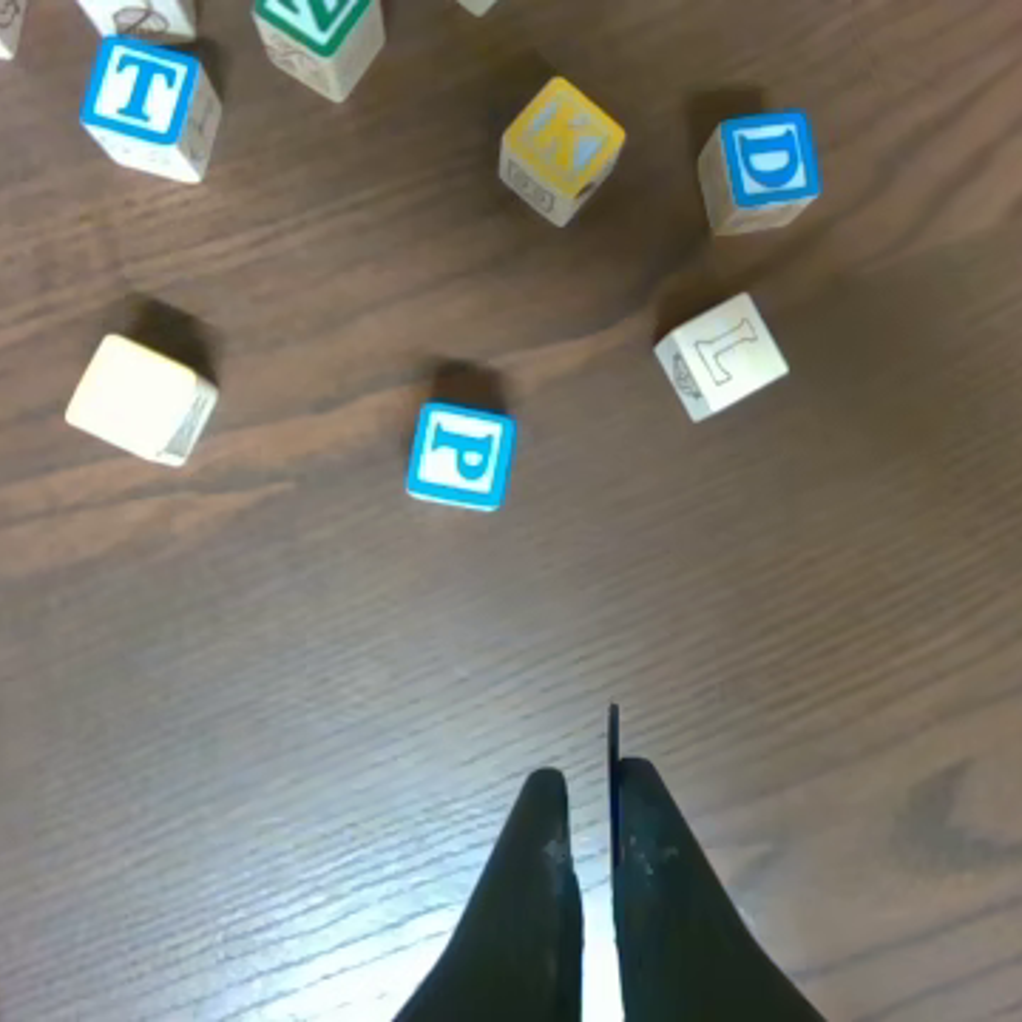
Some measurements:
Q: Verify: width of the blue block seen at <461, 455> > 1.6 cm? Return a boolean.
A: true
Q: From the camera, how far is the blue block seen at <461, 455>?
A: about 29.3 cm
